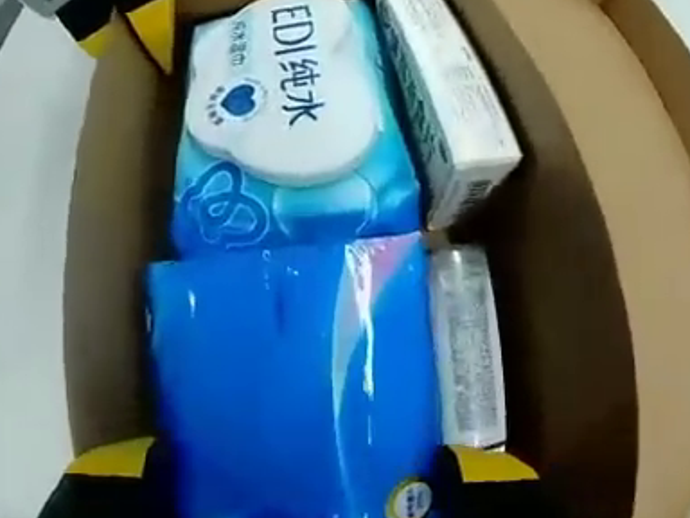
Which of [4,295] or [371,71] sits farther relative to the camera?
[4,295]

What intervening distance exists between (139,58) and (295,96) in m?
0.087

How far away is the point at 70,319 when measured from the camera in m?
0.084

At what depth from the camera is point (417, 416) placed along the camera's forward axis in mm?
105

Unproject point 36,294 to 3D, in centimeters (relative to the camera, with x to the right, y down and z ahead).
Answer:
(-18.5, 1.9, 17.3)

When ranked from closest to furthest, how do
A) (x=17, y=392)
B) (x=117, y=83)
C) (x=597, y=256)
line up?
(x=597, y=256) → (x=117, y=83) → (x=17, y=392)

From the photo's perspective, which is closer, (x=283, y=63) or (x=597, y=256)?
(x=597, y=256)

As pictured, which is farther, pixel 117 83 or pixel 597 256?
pixel 117 83

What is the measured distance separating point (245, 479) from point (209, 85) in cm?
14.3

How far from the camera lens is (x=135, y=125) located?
137 millimetres

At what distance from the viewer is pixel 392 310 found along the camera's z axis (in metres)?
0.114

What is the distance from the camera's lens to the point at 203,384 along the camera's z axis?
0.344ft

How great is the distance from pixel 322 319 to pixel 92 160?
94mm

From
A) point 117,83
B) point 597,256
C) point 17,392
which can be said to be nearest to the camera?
point 597,256

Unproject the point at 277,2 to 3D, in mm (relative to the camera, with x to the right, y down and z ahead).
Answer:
(-27, -123, 149)

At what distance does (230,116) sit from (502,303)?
130 millimetres

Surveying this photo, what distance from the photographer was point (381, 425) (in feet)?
0.335

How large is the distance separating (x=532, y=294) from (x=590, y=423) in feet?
0.170

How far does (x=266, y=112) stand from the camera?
12.8cm

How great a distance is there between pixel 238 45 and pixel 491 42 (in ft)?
0.339

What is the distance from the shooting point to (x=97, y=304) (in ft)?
0.323

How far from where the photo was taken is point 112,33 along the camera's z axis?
121 mm

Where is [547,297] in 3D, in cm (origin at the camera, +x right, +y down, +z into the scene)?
(7.1, 1.2, 11.8)
